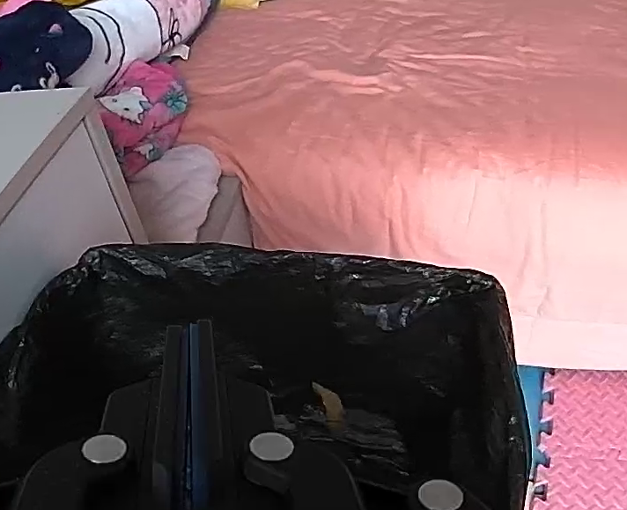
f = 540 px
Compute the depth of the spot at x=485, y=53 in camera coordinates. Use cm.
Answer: 94.5 cm
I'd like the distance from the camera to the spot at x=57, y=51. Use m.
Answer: 0.569 m
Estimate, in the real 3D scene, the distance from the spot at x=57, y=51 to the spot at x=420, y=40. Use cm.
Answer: 69.8 cm
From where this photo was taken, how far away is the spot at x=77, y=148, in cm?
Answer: 39.5 cm
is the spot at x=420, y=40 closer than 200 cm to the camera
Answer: yes
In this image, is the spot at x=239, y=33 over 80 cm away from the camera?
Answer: yes
